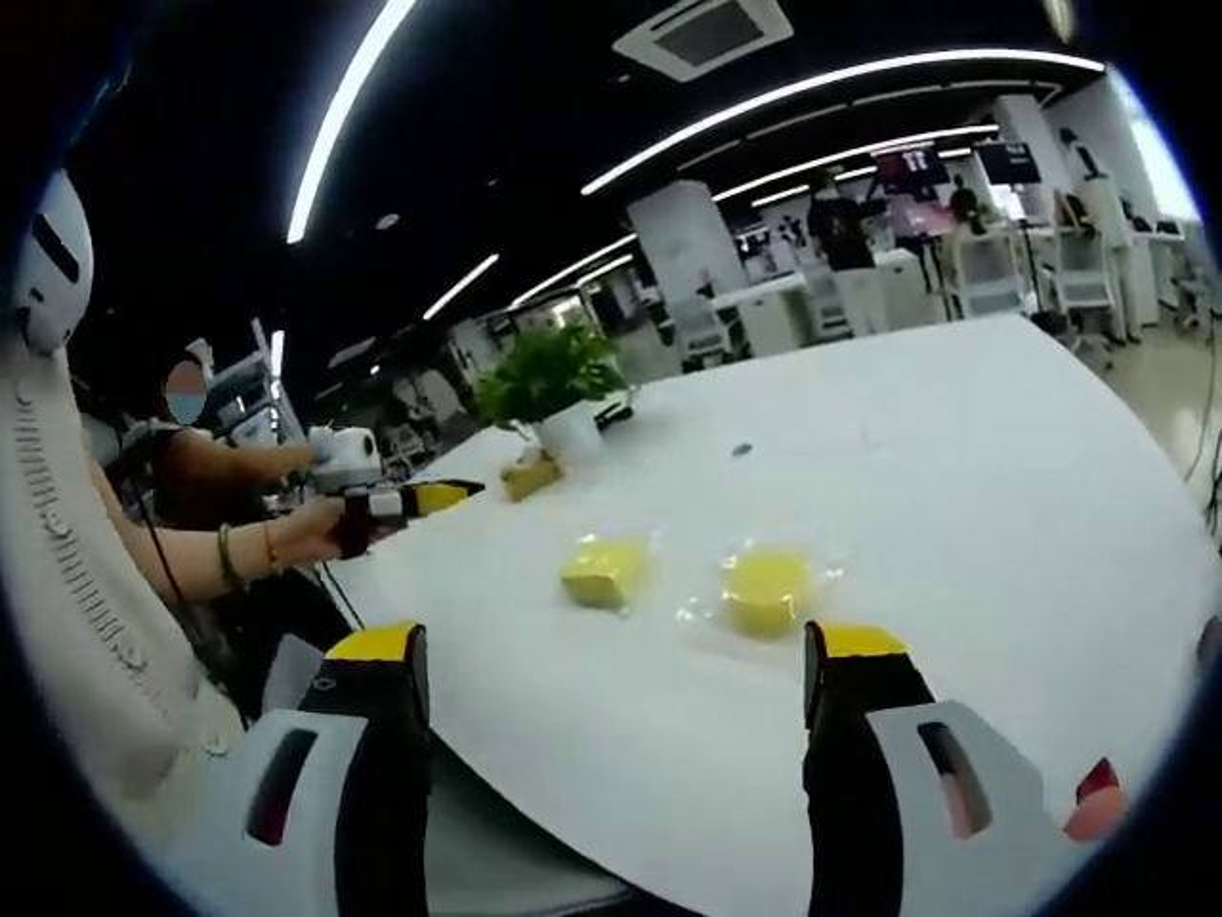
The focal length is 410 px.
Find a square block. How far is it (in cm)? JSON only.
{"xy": [606, 568], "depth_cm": 44.6}
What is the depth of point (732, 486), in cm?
57.5
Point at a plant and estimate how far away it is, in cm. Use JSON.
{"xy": [550, 384], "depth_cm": 88.5}
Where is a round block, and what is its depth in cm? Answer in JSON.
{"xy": [768, 587], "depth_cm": 31.9}
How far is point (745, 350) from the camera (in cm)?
323.1
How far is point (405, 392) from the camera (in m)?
5.18
